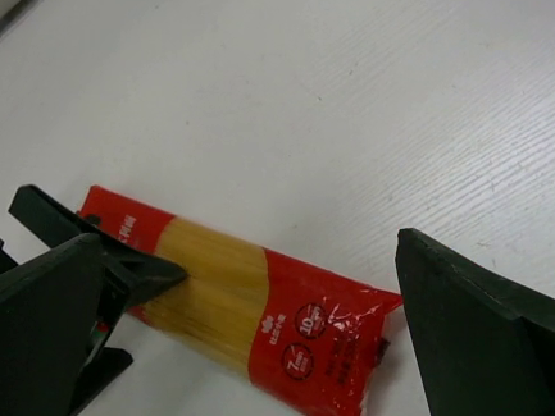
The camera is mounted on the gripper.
Work out whether point (207,318) or point (231,81) is the more distant one. Tell me briefly.
Point (231,81) sits farther back.
How far is point (408,170) from me, looking through this camera? Tell me briefly.
It's 12.9 inches away.
Measure the straight-line distance from point (408,170) to point (431,147). Tell me briefly.
0.8 inches
Along the viewing direction, how far away is point (396,314)? Tell me briefly.
Looks like 11.9 inches.
how far away is point (231,81) from point (317,62)
Tell me briefly.
approx 3.1 inches
please estimate depth for point (151,324)
Tell me briefly.
It's about 14.5 inches away.
I need to know which is nearer the camera, point (317,62) or point (431,147). Tell me briefly.
Point (431,147).
How far is it from point (151,324) over to point (207,318)? Tell me briefly.
It's about 2.2 inches.
